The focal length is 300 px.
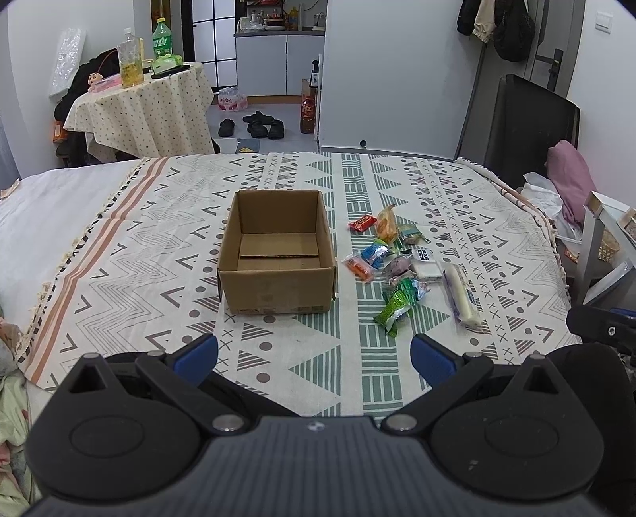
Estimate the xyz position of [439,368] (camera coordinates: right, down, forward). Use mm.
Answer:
(49, 40, 103)

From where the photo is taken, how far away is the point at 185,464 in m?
0.043

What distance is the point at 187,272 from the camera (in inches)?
18.73

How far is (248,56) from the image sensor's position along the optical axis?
2.170 metres

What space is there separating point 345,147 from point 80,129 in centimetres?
147.2

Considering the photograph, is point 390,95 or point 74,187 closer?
point 74,187

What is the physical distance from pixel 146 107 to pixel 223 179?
0.436 meters

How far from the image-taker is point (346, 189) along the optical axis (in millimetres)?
687

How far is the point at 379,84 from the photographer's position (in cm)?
144.7

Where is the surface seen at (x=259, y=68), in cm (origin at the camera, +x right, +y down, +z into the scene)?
(-51.6, -181.5, 227.2)

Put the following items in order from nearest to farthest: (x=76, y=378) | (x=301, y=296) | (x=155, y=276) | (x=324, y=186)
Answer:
(x=76, y=378)
(x=301, y=296)
(x=155, y=276)
(x=324, y=186)

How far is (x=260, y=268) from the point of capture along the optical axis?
0.483 meters

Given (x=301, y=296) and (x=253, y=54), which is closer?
(x=301, y=296)

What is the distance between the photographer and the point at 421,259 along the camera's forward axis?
0.486m

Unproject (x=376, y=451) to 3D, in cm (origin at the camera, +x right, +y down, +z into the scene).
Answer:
(1.2, 3.8, 5.0)

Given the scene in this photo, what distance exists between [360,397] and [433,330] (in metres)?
0.153

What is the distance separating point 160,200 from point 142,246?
0.172 meters

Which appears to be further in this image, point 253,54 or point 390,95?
point 253,54

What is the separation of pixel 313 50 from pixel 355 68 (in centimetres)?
113.3

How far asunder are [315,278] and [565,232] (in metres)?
0.807

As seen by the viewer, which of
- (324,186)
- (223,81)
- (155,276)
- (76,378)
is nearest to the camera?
(76,378)

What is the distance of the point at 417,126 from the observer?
1.603 m

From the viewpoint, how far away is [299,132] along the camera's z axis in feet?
6.573
